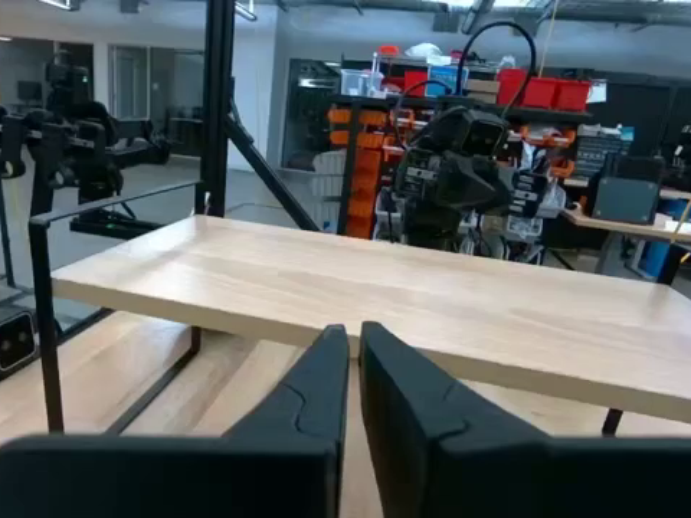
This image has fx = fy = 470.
How much farther into the scene does point column 658, row 94 lie than point column 258, row 253? Report lengths in centimeters. Number only.
375.2
Is point column 327, row 74 at a shallower depth than point column 209, row 405? True or false?
false
How much deeper does point column 629, row 166 sit in the image than point column 412, row 442? Report lengths in centimeters. Number only.
217.3
Now find how far point column 658, row 94 is from point column 639, row 425. Report lengths in centimeters. Number only.
461.6
